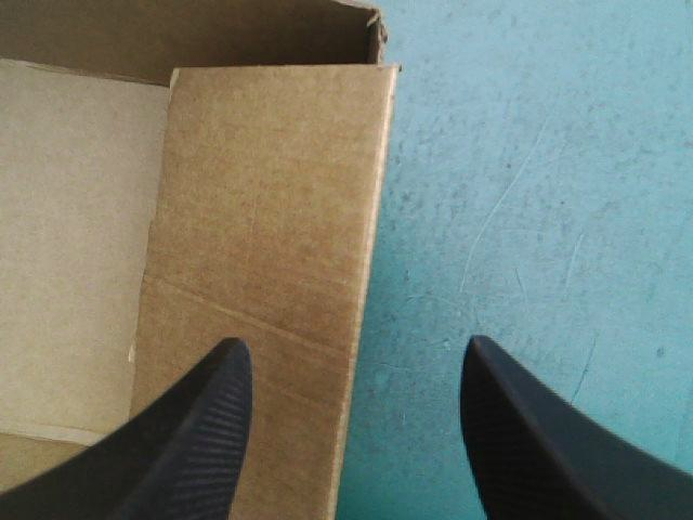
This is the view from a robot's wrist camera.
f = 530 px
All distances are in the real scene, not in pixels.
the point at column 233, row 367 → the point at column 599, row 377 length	21.9 cm
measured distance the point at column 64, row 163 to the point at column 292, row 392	17.7 cm
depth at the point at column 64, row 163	26.2 cm
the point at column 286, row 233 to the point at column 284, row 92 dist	4.5 cm
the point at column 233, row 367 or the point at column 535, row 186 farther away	the point at column 535, row 186
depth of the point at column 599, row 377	26.3 cm
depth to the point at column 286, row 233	16.7 cm
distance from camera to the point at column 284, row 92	17.0 cm
